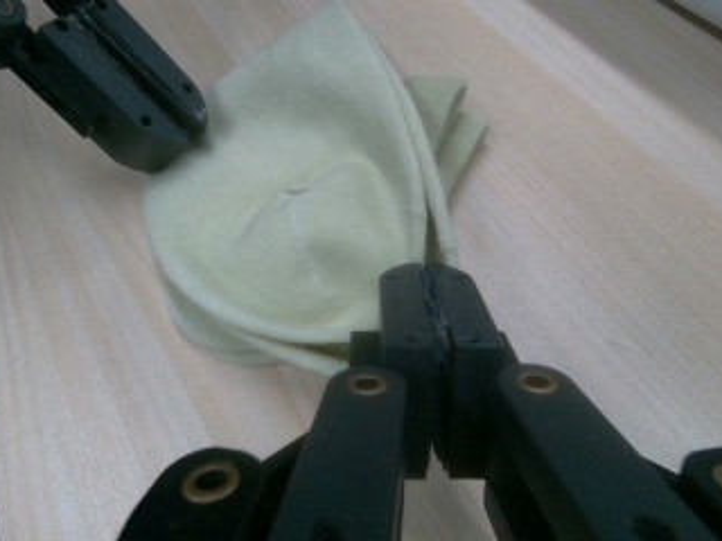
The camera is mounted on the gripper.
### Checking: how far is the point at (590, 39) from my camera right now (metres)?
0.159 metres

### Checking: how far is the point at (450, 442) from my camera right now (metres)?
0.073 metres

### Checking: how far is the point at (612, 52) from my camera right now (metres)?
0.155 metres

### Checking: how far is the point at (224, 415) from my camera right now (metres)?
0.120 metres

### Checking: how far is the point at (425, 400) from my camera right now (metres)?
0.072 metres

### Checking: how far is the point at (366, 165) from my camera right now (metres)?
0.108 metres

